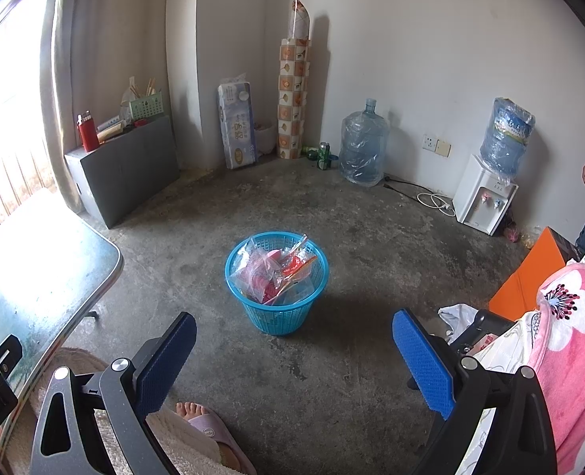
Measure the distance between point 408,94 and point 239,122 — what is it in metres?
1.018

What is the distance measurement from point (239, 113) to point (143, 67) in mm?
694

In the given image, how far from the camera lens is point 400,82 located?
1.131 meters

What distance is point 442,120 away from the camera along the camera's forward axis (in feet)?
3.710

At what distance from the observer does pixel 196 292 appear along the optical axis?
788 millimetres

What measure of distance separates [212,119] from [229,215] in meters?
0.637

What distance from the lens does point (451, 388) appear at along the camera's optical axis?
5.9 cm

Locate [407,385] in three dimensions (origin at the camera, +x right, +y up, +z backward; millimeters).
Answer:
(338, -430, -563)

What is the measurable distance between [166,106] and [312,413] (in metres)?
1.642

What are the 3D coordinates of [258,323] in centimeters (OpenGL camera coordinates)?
(-9.5, -24.0, -65.3)

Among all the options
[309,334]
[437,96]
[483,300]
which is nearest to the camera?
[309,334]

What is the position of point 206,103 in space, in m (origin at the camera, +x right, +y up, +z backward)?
(-0.484, 0.766, -1.180)

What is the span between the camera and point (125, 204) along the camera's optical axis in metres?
1.059

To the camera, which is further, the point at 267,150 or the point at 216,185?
the point at 267,150

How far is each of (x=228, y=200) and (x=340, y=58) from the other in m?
1.113

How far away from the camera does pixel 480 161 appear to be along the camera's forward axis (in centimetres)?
99.7

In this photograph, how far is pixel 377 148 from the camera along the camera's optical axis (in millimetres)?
1255

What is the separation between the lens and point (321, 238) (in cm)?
101.9

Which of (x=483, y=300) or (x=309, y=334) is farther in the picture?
(x=483, y=300)

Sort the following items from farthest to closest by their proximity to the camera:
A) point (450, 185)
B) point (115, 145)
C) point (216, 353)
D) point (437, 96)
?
1. point (450, 185)
2. point (437, 96)
3. point (115, 145)
4. point (216, 353)

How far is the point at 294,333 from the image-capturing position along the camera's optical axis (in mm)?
698

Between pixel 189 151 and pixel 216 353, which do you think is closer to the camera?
pixel 216 353

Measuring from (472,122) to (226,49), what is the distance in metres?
1.490
